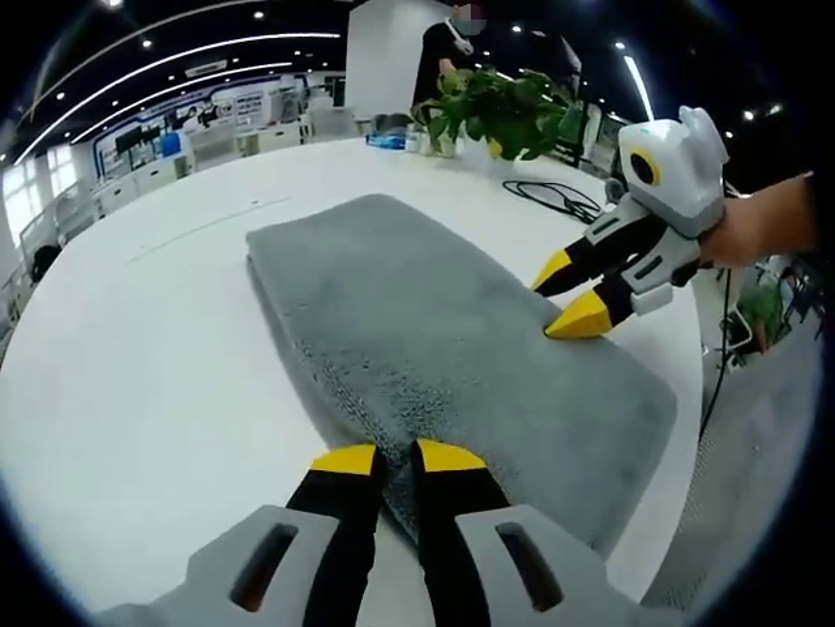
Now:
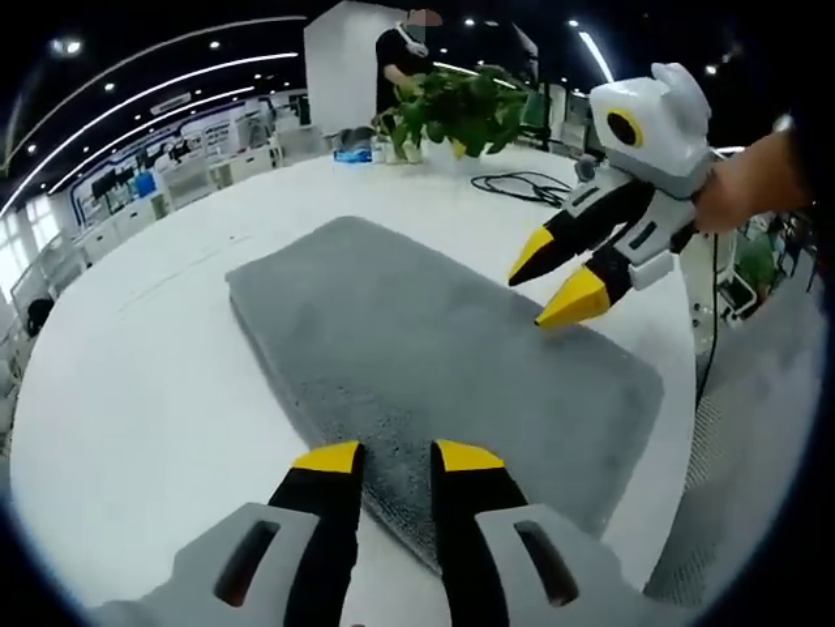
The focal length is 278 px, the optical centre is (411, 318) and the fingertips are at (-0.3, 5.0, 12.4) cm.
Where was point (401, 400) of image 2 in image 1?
[427, 384]
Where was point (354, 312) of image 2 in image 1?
[381, 288]
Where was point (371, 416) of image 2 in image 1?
[393, 397]
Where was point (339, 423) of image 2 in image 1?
[361, 400]
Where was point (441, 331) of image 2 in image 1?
[463, 319]
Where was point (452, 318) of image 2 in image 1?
[474, 308]
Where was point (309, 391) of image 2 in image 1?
[329, 363]
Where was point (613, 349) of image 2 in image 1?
[630, 362]
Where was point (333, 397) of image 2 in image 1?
[357, 374]
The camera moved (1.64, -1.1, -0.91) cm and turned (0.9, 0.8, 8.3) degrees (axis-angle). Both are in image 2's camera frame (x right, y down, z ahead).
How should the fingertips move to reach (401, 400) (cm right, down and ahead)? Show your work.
Match in image 1: (427, 384)
Lens distortion: small
Corrected for the turn = (427, 384) rotated by (-0.9, -0.8, -8.3) degrees = (433, 386)
Shift in x = 433 - 401 = 32 px
Pixels from centre = 433 - 411 = 22 px
Depth = (focal length * move right - pixels from centre * move ahead) / shift = (278 * 1.64 - 22 * (-0.91)) / 32 = (455.92 - (-20.02)) / 32 = 475.94 / 32 = 14.9 cm
Right of the camera = (x - centre x) * depth / focal length = (401 - 411) * 14.9 / 278 = -0.5 cm
Down from the camera = (y - centre y) * depth / focal length = (400 - 318) * 14.9 / 278 = 4.4 cm
Offset = (right, down, depth) - fingertips = (-0.5, 4.4, 14.9) - (-0.3, 5.0, 12.4) = (-0.2, -0.6, 2.5) cm
Between the fingers? no
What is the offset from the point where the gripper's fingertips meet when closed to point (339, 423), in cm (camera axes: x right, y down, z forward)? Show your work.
Match in image 1: (361, 400)
Lens distortion: too large to triangulate
Depth by eye ≈ 13.1 cm
Right of the camera ≈ -3.6 cm
Down from the camera ≈ 5.4 cm
Offset = (right, down, depth) - fingertips = (-3.6, 5.4, 13.1) - (-0.3, 5.0, 12.4) = (-3.3, 0.4, 0.7) cm
Between the fingers? maybe
